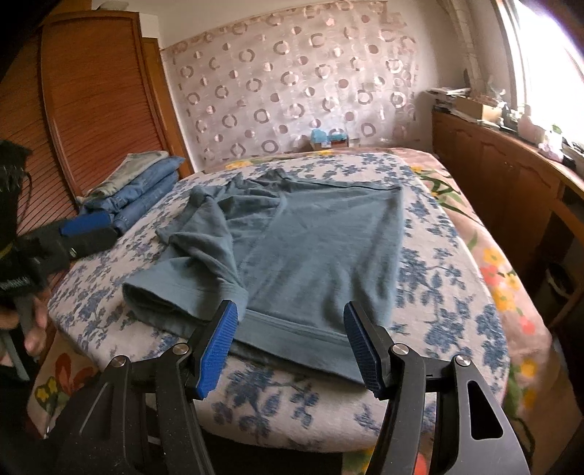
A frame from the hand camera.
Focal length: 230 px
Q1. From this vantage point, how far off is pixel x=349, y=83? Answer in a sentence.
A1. Measured from the camera, pixel x=349, y=83 is 150.3 cm away.

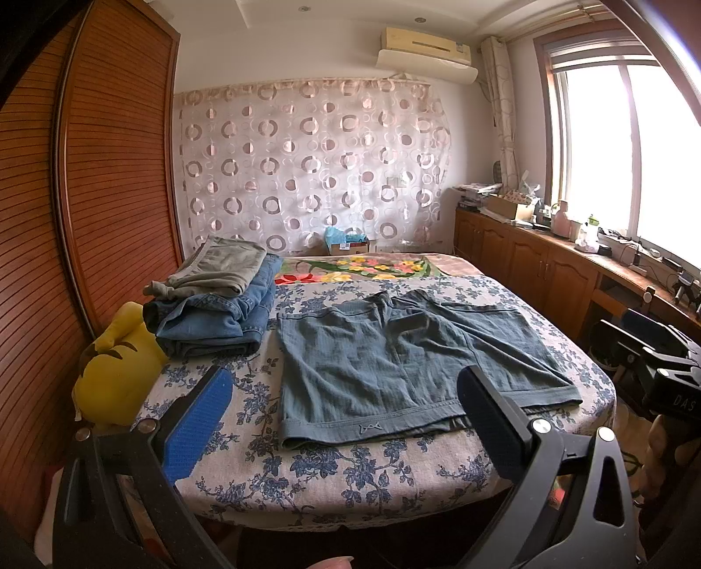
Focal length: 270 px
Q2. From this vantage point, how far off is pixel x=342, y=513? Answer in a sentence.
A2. Measured from the camera, pixel x=342, y=513 is 17.8 cm away.

